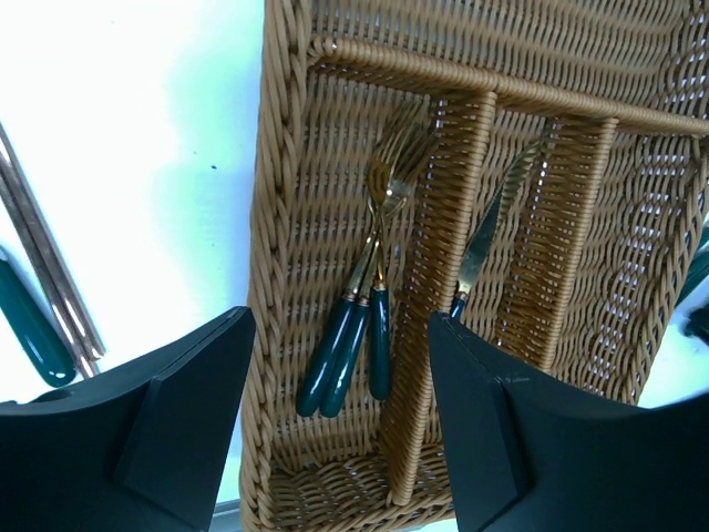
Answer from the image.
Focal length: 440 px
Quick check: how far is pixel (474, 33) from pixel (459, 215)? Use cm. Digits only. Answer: 11.0
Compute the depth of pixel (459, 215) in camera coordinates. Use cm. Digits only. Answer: 22.1
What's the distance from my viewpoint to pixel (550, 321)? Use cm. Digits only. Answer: 27.3
